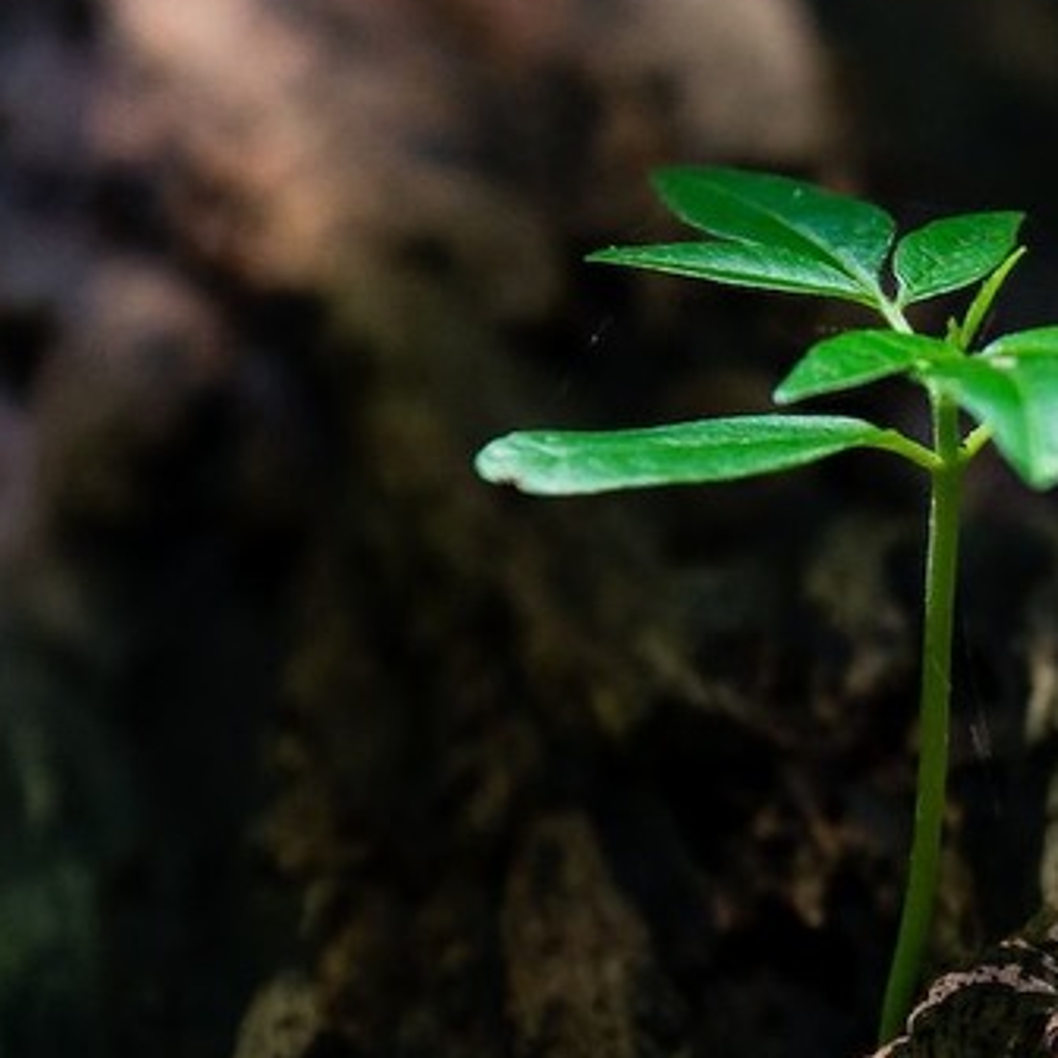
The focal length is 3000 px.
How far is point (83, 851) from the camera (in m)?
0.268
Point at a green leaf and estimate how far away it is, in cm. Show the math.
Pixel: (675, 451)
Endpoints: (473, 467), (917, 448)
Span in pixels = sqrt((917 - 473)^2 + (467 - 448)^2) = 444 px
Physical span: about 2.8 cm
Distance from the camera = focal length * physical span / span in pixels = 3000 * 2.8 / 444 = 18.9 cm
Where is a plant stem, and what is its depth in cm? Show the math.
Pixel: (933, 716)
Endpoints: (895, 1037), (952, 401)
Span in pixels = sqrt((952 - 895)^2 + (1037 - 401)^2) = 639 px
Physical span: about 4.5 cm
Distance from the camera = focal length * physical span / span in pixels = 3000 * 4.5 / 639 = 21.1 cm
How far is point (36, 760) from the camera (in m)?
0.277
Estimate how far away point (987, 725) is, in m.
0.259
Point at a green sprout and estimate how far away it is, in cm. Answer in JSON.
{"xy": [958, 385], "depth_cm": 18.1}
